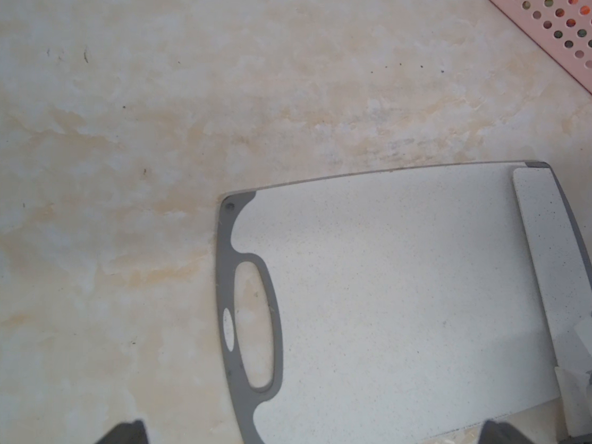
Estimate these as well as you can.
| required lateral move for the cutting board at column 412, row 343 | right |
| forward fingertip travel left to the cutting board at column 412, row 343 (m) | 0.152 |
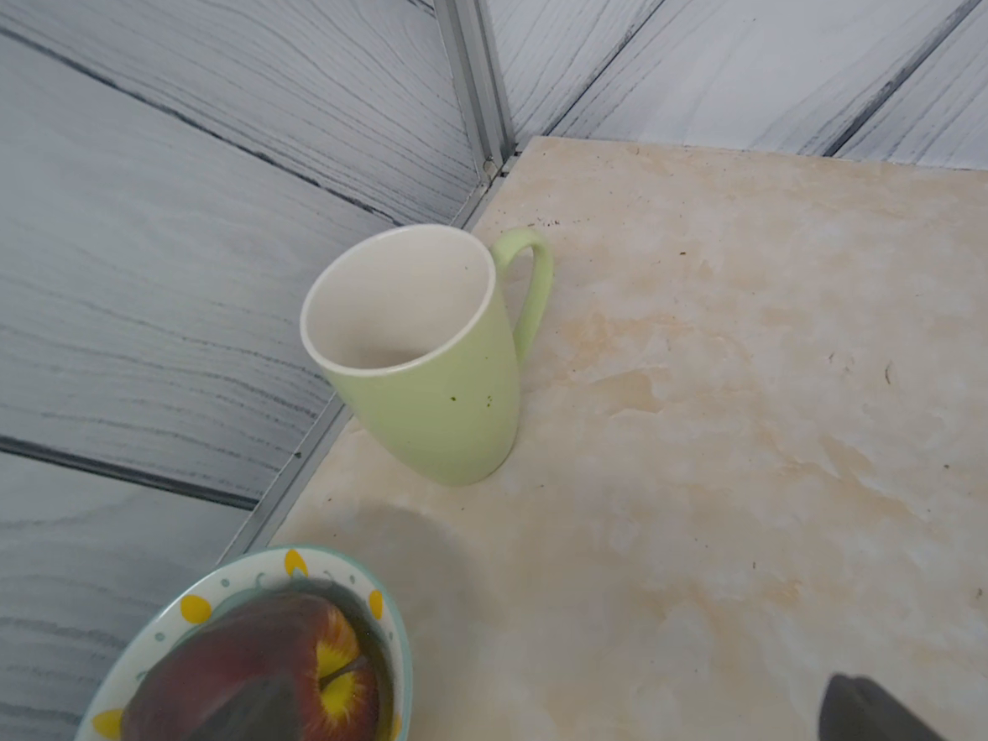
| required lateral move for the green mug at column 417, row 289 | left |
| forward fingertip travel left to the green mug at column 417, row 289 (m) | 0.178 |
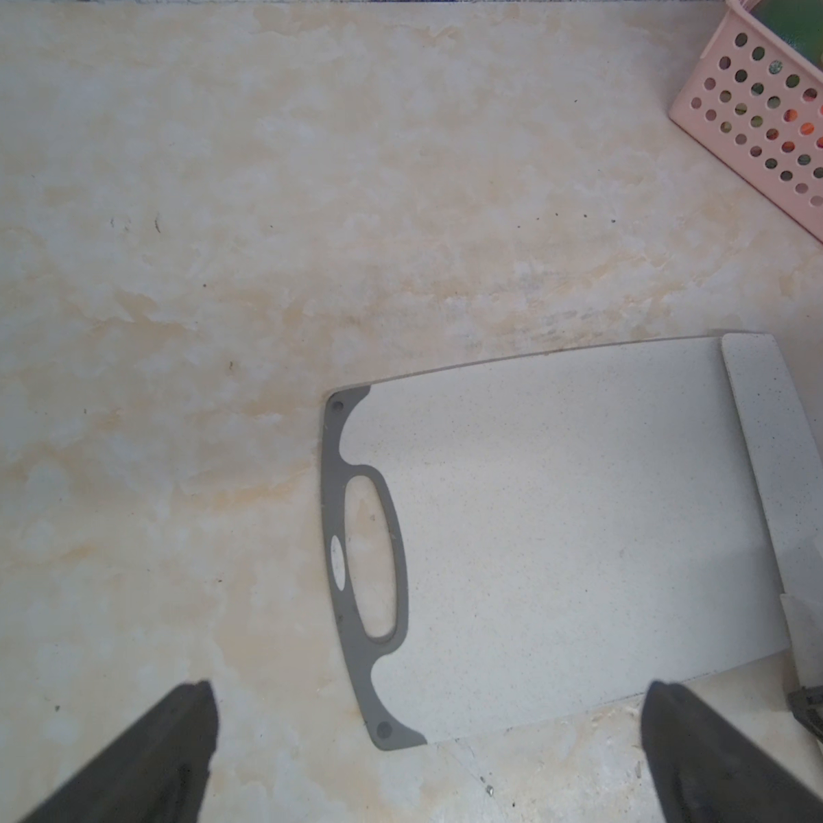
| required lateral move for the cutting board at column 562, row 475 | right |
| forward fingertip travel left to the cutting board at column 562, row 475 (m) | 0.186 |
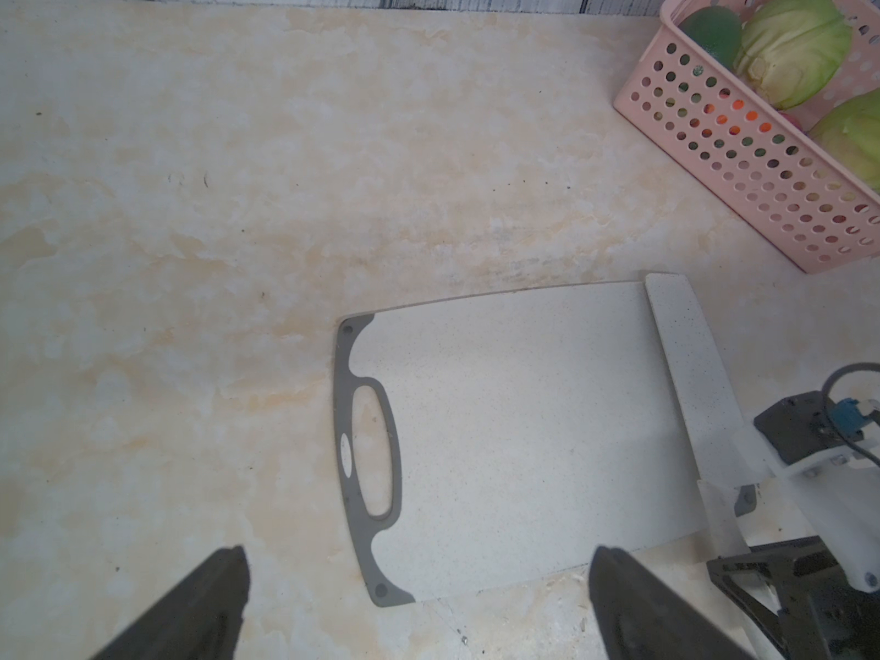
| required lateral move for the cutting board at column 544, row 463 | right |
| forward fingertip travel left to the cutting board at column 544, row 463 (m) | 0.151 |
